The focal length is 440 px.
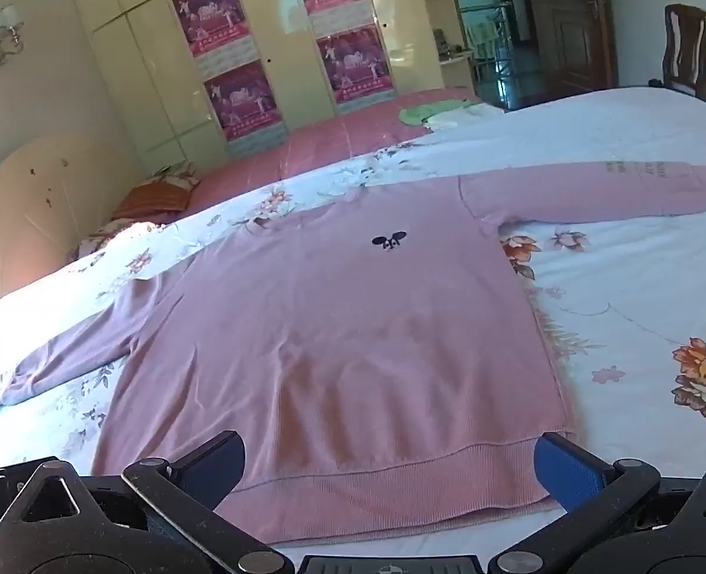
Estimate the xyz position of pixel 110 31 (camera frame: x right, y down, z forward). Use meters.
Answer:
(-1.576, -1.664, 2.167)

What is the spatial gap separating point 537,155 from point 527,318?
387 mm

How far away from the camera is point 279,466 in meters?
0.336

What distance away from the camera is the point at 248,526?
300 mm

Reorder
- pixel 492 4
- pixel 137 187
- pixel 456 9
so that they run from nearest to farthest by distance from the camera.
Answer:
pixel 137 187 → pixel 456 9 → pixel 492 4

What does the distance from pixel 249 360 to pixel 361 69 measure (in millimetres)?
2616

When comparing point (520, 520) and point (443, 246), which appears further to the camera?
point (443, 246)

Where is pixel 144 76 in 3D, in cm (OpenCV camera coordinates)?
(-136.2, -137.7, 240.3)

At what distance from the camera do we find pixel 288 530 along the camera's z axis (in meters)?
0.289

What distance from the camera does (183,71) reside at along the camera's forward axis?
2.440m

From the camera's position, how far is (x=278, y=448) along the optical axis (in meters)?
0.351

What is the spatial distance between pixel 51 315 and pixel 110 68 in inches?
92.45

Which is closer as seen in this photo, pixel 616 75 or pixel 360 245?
pixel 360 245

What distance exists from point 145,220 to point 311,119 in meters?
1.367

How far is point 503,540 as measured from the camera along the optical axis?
242mm

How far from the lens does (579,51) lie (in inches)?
105.67

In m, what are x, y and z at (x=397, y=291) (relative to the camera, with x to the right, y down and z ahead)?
(0.049, 0.005, 0.481)

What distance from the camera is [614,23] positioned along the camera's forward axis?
7.526 ft

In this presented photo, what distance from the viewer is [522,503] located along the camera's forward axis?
255 millimetres

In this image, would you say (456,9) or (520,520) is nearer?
(520,520)

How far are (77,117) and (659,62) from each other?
136.18 inches

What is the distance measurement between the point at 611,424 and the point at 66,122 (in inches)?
100.01

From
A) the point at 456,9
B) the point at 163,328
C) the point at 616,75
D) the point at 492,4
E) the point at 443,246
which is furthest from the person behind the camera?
the point at 492,4
